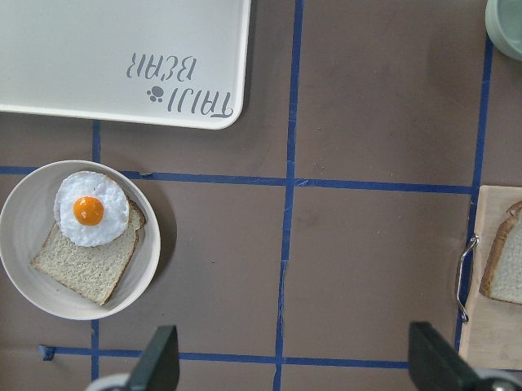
Is the fried egg to the left or right of the gripper in the image?
left
If someone slid the bread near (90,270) over to the fried egg, would it travel up or down in the frame?
up
With the gripper held fixed, is a leftward move what the bread needs to line up with it?
no
